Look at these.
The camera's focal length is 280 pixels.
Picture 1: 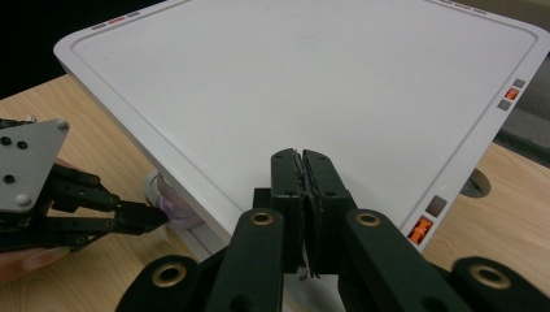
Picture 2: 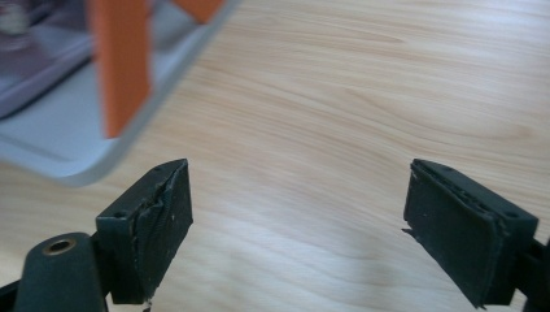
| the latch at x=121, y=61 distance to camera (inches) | 5.8 |
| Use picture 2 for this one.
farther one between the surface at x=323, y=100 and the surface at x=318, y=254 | surface at x=323, y=100 |
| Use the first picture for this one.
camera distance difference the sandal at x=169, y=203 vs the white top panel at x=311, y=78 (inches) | 3.7 |
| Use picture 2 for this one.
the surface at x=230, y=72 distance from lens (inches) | 7.7 |
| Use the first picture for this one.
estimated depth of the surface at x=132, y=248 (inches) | 10.6 |
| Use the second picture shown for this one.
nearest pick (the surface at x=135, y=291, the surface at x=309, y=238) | surface at x=135, y=291 |
